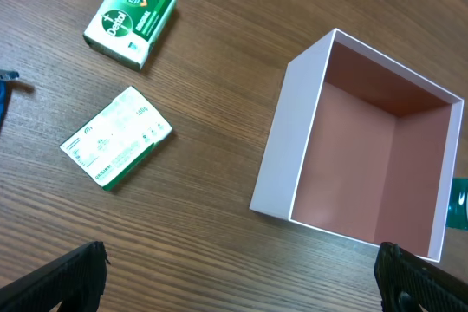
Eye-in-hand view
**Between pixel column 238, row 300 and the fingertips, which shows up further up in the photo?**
the fingertips

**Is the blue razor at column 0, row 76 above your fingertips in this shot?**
yes

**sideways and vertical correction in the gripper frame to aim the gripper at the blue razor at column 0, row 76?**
left 20.2 cm / up 3.0 cm

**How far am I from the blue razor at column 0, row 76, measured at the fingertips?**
about 26.5 cm

